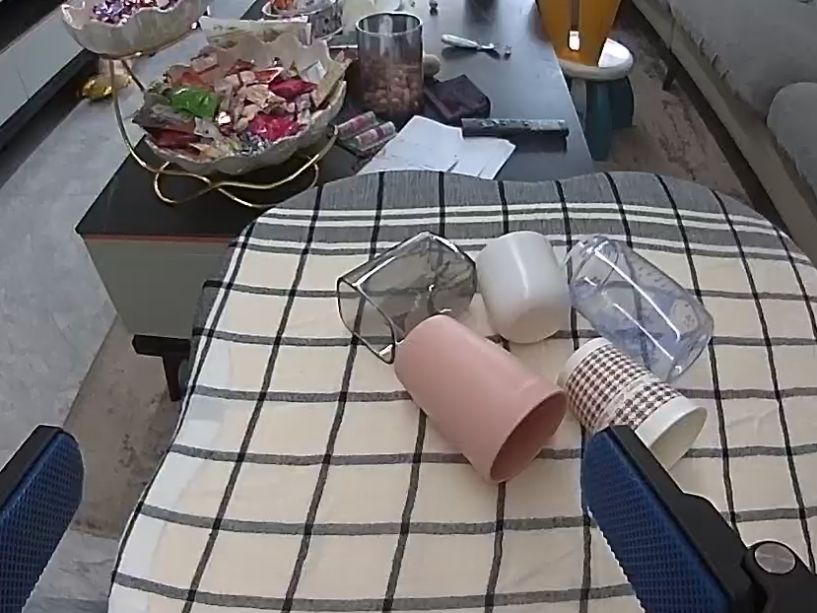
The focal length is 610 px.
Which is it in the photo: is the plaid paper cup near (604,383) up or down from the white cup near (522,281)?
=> down
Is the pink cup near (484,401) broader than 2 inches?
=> yes
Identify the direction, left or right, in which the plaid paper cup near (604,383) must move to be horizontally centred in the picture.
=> left
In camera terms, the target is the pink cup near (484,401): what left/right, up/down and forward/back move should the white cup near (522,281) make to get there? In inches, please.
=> 2 to the left, 3 down, 3 back
